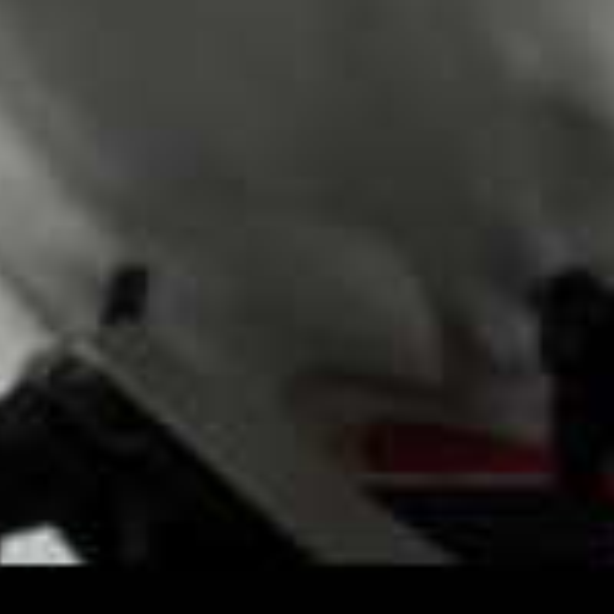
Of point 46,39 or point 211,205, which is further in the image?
point 211,205

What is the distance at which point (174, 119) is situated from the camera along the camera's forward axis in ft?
0.45

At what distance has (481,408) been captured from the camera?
182 mm

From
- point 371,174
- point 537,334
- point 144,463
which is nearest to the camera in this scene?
point 144,463

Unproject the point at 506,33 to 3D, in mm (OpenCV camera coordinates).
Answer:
(36, -50, 135)

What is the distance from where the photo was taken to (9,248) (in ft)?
0.50

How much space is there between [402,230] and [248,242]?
3.2cm

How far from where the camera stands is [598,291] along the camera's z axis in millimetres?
151

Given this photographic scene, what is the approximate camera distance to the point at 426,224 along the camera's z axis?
0.512 feet

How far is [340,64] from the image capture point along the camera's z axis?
0.14 m

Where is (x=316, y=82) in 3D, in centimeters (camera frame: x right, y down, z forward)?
(0.2, -4.2, 13.7)

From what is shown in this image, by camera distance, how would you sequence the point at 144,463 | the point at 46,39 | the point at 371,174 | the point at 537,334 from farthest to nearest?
the point at 537,334 → the point at 371,174 → the point at 46,39 → the point at 144,463

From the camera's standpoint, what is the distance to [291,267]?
159mm

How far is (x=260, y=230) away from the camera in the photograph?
154 mm

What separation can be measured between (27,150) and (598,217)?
0.12 m

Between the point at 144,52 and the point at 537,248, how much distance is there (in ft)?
0.29

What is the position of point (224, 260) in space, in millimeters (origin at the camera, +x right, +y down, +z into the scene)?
(-18, -10, 157)

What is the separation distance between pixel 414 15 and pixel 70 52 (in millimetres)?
64

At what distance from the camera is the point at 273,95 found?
138mm

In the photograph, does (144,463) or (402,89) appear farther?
(402,89)

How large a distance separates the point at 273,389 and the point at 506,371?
2.06 inches

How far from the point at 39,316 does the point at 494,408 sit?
0.344 ft

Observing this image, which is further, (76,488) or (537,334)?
(537,334)
